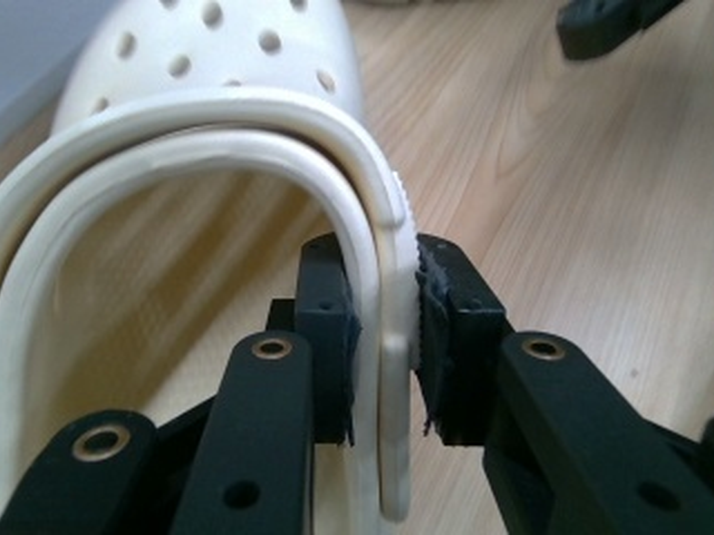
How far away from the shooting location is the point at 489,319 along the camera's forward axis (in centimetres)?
7.9

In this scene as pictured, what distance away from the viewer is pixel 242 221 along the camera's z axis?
0.605 ft

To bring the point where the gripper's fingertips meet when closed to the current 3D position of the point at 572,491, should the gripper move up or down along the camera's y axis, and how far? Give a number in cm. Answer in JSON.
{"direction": "down", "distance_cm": 2.3}

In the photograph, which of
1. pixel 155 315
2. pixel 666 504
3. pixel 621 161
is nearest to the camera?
pixel 666 504

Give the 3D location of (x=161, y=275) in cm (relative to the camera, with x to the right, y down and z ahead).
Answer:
(-7.1, 0.3, 17.2)

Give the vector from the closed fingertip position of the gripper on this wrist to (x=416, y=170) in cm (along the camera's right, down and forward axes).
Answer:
(2.3, -4.6, 10.8)

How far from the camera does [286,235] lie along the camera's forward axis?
0.620 ft

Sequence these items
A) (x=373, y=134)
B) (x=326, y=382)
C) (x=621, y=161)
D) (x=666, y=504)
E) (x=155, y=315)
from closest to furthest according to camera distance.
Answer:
1. (x=666, y=504)
2. (x=326, y=382)
3. (x=155, y=315)
4. (x=373, y=134)
5. (x=621, y=161)

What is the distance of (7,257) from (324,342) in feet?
0.193

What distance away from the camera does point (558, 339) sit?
7.7 cm

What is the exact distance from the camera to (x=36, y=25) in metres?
0.192

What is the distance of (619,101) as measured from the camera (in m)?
0.269

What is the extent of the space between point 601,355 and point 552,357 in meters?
0.153

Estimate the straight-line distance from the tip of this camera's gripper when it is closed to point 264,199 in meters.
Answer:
0.090

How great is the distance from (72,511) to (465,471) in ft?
0.500

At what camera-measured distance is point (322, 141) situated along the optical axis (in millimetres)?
89

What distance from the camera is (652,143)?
0.262 meters

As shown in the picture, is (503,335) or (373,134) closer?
(503,335)

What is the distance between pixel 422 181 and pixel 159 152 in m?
0.151

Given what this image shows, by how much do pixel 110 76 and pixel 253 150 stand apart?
0.233 feet

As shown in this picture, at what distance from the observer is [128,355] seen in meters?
0.160

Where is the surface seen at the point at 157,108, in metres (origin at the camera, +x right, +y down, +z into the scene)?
(-0.035, -0.028, 0.083)

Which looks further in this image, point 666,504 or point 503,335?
point 503,335

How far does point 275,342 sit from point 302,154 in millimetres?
34

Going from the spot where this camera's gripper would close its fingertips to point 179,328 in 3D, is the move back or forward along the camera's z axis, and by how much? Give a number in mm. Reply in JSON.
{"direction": "forward", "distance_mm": 57}

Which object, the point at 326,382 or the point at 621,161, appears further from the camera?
the point at 621,161

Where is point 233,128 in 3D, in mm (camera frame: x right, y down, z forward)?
(-22, -25, 86)
